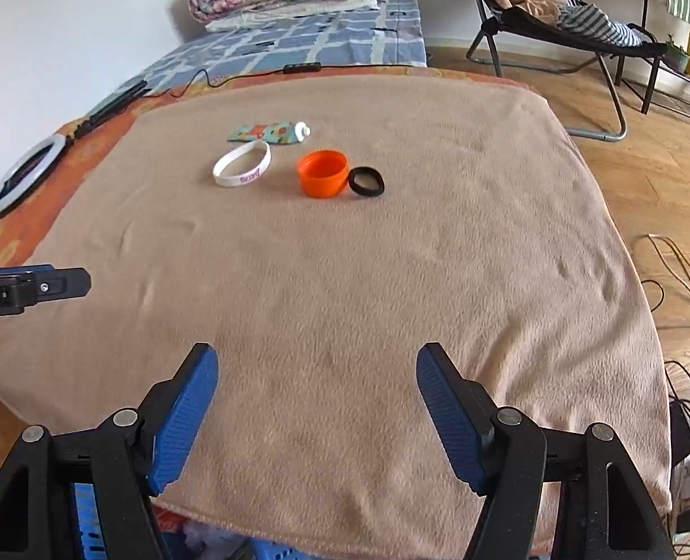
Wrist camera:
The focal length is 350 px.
Camera-to-surface at x=363, y=174 range?
0.305 meters
please estimate depth for the surface at x=214, y=340
0.223 meters
Which one is farther, camera-wise: the surface at x=85, y=83 or the surface at x=257, y=507?
The surface at x=85, y=83
What depth does the camera see the surface at x=438, y=327 at?
0.214 meters
Could you estimate how far the surface at x=129, y=243 is from the camera?
0.289 meters
